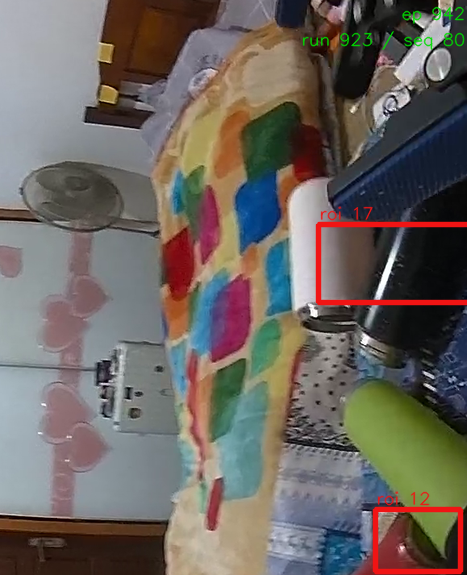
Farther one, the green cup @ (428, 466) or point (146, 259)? Point (146, 259).
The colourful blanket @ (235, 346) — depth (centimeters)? 91.9 cm.
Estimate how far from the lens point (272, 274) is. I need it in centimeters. 86.1 cm.
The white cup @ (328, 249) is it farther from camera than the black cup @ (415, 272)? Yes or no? Yes.
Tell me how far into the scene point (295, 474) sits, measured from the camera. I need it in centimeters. 62.8 cm.
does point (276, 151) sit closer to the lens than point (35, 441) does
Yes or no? Yes.
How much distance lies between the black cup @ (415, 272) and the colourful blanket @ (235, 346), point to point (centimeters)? 59.8 cm.
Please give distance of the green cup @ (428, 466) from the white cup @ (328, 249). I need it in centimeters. 22.0 cm.
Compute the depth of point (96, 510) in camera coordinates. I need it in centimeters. 200.7 cm.
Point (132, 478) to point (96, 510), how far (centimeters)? 22.2 cm.
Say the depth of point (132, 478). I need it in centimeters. 211.1 cm.
